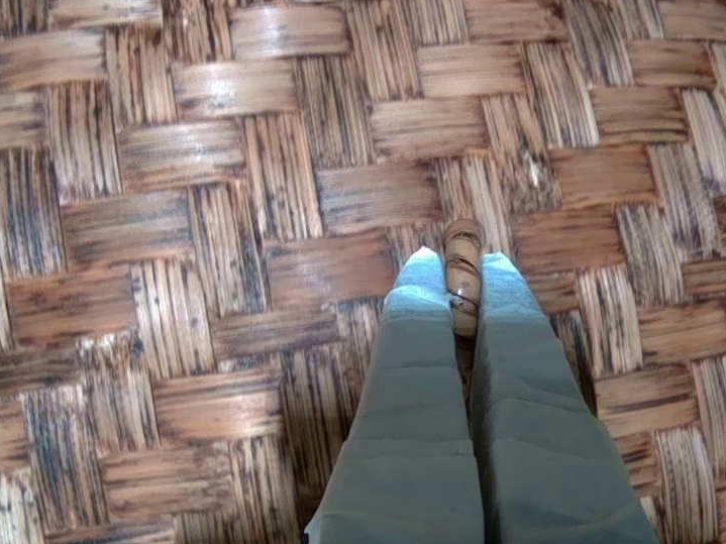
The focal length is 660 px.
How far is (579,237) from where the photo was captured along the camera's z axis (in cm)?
13.7

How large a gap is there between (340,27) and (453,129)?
32 mm

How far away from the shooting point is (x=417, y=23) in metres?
0.142

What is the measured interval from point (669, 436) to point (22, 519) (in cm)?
13.2

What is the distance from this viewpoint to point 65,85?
0.137 metres

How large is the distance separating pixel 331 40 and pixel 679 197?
0.083 metres

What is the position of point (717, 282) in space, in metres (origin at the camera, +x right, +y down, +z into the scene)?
(0.079, 0.002, 0.141)

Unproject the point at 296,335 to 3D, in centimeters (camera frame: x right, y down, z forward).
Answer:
(-1.3, 1.3, 13.0)

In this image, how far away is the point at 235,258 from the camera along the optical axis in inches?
5.18

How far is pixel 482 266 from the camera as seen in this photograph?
132 mm

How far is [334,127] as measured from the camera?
0.448 feet

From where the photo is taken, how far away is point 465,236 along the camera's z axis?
13.4cm

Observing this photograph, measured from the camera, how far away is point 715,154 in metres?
0.147

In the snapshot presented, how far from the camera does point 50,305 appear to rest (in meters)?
0.131

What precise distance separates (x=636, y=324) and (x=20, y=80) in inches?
5.34

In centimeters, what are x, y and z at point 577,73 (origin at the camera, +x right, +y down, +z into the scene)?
(4.7, -4.4, 14.4)

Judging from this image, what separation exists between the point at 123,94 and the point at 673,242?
11.9 cm

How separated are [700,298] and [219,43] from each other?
116 mm
